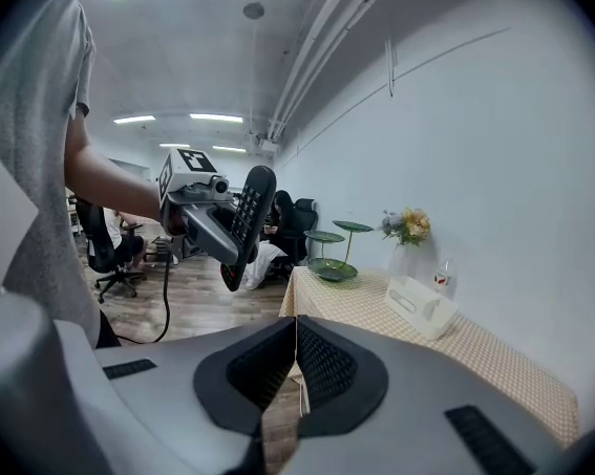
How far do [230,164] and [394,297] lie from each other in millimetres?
5780

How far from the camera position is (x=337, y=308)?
50.2cm

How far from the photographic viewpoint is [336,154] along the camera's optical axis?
1659 mm

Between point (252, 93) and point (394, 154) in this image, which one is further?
point (252, 93)

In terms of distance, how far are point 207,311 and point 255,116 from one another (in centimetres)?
407.7

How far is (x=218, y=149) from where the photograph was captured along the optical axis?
184.21 inches

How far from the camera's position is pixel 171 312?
117.7 centimetres

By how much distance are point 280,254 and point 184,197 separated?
5.422ft

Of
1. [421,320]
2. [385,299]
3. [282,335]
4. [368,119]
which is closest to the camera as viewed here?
[282,335]

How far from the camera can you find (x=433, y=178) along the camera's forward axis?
650mm

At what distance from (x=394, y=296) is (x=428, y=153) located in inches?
30.66

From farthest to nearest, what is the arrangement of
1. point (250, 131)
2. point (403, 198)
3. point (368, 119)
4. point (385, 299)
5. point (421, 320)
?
point (250, 131)
point (368, 119)
point (403, 198)
point (385, 299)
point (421, 320)

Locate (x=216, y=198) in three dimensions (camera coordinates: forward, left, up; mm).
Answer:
(218, 120, 58)

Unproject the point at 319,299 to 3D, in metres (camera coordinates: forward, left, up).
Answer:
(0.547, -0.079, -0.223)

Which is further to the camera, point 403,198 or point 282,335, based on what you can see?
point 403,198

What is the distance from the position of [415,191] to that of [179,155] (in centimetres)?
103.1

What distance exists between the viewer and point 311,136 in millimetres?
2428

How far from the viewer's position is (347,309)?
50.3 centimetres

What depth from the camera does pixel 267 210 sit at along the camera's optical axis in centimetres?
15.5

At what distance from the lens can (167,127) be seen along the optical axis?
3260 mm

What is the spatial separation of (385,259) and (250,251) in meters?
1.021

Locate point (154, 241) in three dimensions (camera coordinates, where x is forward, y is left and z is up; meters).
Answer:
(2.181, 2.438, -0.066)

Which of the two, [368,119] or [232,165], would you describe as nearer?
[368,119]
